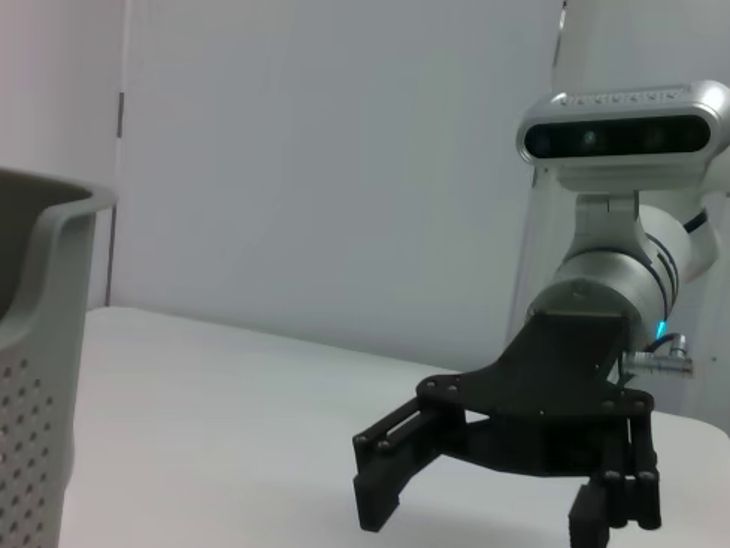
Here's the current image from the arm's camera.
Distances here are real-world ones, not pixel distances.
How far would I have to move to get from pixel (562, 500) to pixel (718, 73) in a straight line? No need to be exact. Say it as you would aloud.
Forty-two centimetres.

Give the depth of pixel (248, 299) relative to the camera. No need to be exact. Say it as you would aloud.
Ninety centimetres.

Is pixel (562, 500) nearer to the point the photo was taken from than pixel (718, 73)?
Yes.

